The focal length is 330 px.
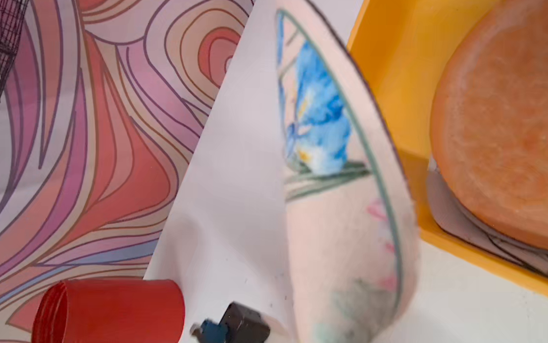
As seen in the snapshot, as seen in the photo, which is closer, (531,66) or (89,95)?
(531,66)

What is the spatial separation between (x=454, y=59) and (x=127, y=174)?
1.747ft

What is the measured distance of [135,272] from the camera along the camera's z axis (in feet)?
2.211

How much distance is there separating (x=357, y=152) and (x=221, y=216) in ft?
1.505

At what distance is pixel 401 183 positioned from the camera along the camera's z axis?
61 millimetres

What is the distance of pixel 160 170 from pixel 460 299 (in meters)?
0.537

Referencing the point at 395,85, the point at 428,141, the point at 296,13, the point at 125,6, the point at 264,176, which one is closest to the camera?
the point at 296,13

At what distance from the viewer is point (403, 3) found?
345 millimetres

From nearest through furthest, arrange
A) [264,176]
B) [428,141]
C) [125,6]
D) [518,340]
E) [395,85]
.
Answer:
[518,340]
[428,141]
[395,85]
[264,176]
[125,6]

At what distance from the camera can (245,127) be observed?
0.525m

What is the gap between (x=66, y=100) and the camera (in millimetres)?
531

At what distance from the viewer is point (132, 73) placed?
570mm

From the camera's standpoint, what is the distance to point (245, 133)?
0.520m

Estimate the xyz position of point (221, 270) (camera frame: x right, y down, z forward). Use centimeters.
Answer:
(-7.2, 13.3, 48.5)

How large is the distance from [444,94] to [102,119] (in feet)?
1.642

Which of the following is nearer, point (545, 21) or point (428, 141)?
point (545, 21)

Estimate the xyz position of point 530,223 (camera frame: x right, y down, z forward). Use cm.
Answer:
(19.0, 3.5, 21.5)

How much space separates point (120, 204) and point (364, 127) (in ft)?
2.052

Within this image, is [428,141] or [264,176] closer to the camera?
[428,141]

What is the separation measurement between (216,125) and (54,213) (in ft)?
0.901

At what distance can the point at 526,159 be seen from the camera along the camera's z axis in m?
0.230

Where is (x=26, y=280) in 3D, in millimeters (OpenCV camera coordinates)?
(-378, 161, 573)

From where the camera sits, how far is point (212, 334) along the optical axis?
0.245 metres
